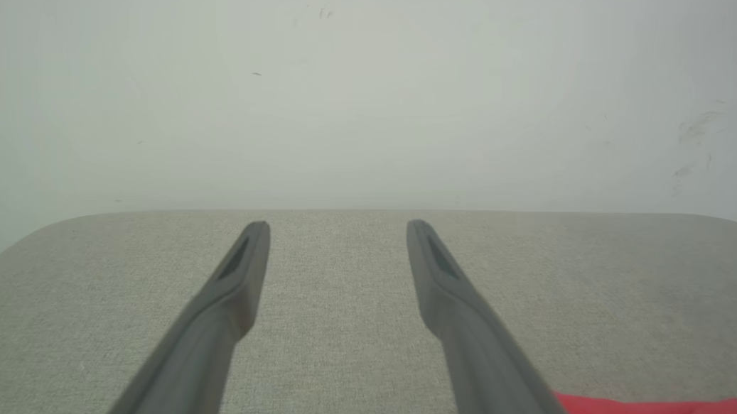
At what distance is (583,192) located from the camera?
2.391 ft

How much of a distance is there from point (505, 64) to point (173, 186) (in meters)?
0.63

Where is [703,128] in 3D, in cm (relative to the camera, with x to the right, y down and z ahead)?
(66.5, -15.5, 69.3)

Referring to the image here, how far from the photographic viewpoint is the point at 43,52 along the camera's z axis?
502 mm

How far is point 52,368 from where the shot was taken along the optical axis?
0.778 ft

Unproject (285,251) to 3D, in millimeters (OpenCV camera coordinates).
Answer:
(-94, 49, 390)

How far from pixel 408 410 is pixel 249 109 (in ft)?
1.68

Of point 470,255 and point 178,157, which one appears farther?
point 178,157

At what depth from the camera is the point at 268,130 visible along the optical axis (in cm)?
59.9

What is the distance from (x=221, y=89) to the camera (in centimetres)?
56.0

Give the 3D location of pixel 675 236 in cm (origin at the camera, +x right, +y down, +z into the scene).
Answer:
(42.6, 4.0, 49.0)

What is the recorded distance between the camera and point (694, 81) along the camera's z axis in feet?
2.12

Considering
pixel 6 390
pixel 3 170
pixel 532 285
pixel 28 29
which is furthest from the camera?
pixel 3 170

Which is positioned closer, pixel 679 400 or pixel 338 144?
pixel 679 400

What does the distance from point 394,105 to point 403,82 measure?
0.131 feet

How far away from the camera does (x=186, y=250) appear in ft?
1.25

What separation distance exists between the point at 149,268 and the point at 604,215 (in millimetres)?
616

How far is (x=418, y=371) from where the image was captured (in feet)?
0.86

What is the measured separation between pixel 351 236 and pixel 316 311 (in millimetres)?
137

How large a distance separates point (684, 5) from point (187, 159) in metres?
0.90

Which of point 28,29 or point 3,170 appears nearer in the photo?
point 28,29

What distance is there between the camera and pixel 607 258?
418 millimetres

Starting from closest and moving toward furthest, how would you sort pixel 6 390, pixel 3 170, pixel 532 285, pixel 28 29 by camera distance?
pixel 6 390, pixel 532 285, pixel 28 29, pixel 3 170
